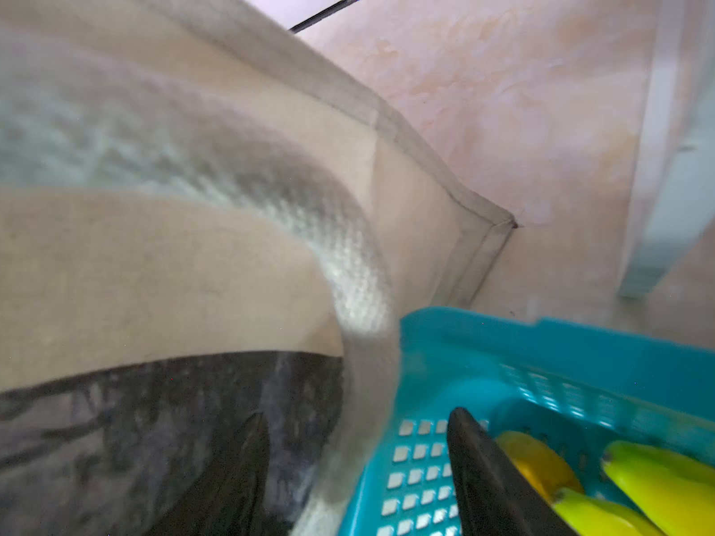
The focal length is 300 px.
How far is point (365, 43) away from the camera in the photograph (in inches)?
14.83

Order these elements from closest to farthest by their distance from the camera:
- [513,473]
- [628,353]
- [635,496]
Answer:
[513,473] → [628,353] → [635,496]

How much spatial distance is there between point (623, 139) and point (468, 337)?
175 millimetres

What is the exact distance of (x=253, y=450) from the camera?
8.4 centimetres

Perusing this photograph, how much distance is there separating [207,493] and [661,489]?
0.155 meters

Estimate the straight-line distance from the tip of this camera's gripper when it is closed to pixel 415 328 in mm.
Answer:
49

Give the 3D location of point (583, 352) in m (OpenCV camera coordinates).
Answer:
(0.070, 0.024, 0.095)

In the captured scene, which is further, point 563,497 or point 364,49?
point 364,49

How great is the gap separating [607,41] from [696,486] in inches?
9.68

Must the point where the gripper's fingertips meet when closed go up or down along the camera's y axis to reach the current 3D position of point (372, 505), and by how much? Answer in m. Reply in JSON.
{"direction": "down", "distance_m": 0.047}

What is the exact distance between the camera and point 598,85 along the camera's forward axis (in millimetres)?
202

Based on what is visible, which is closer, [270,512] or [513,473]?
[513,473]

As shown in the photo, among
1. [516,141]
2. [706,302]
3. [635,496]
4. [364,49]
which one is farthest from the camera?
[364,49]

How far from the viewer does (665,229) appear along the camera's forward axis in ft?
0.274

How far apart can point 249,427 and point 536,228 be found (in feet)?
0.678

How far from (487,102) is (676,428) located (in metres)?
0.237

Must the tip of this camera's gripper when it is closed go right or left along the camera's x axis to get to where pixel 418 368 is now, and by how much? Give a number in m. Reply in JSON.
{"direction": "right", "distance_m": 0.029}

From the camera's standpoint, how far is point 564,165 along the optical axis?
8.04 inches

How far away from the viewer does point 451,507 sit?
16.8 cm

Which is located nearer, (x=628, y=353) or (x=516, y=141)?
(x=628, y=353)

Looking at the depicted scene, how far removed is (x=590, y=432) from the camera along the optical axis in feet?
0.532

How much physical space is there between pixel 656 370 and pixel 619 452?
60mm

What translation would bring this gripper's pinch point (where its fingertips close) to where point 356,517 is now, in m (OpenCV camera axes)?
(0.001, 0.049, 0.031)

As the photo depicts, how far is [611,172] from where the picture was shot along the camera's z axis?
0.187m

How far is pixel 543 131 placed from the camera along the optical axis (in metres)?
0.218

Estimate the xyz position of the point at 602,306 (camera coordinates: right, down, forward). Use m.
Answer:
(0.143, 0.021, 0.177)

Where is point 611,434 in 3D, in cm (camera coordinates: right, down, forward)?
(12.9, 7.9, 15.7)
